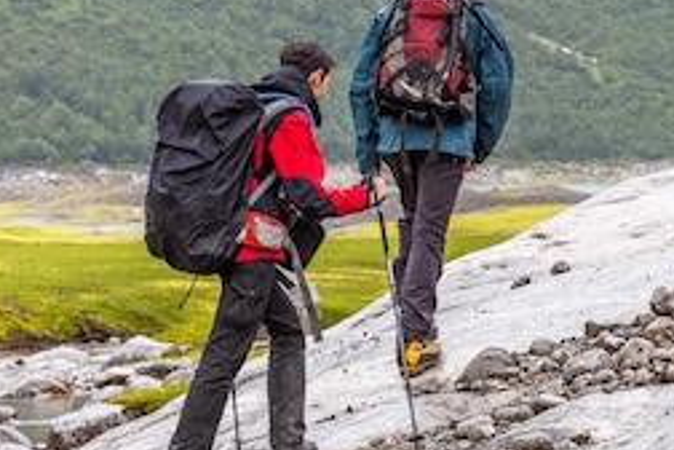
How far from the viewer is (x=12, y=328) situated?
63.7 m

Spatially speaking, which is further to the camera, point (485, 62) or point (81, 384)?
point (81, 384)

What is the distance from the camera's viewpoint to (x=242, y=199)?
16314 mm

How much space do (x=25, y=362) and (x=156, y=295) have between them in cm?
2022

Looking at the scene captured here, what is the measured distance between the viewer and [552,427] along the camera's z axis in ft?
51.3

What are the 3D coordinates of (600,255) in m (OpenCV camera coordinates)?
(3.33, 0.38, 23.59)

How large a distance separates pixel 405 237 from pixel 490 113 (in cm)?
178

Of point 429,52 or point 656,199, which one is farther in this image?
point 656,199

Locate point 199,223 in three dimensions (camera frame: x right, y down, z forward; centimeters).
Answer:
(-120, -1, 1615)

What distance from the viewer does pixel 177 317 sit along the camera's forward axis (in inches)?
2779

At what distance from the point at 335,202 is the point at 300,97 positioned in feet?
3.41

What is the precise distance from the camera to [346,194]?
16.4 metres

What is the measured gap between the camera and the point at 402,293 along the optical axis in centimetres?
1931

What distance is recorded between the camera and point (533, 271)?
23.9 meters

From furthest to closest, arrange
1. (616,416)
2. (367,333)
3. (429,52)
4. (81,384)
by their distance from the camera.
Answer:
(81,384) > (367,333) > (429,52) > (616,416)

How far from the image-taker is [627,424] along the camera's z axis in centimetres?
1535

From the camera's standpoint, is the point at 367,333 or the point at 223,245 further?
the point at 367,333

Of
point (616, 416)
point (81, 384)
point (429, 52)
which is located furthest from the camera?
point (81, 384)

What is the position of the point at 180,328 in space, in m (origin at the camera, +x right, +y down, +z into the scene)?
(-5.74, 3.76, 68.17)

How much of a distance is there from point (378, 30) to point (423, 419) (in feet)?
13.6

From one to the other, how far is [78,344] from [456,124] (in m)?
45.6

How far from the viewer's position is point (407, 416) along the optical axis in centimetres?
1767

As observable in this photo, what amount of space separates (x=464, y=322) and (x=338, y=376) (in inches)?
64.5
